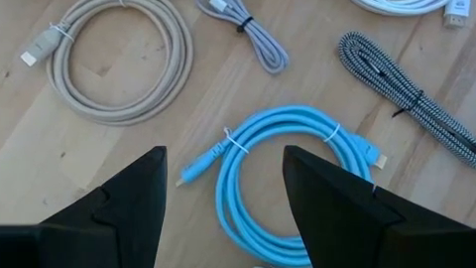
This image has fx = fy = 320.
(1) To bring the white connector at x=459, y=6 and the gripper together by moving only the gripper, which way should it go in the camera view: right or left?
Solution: right
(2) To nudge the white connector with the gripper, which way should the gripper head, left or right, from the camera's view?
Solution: right
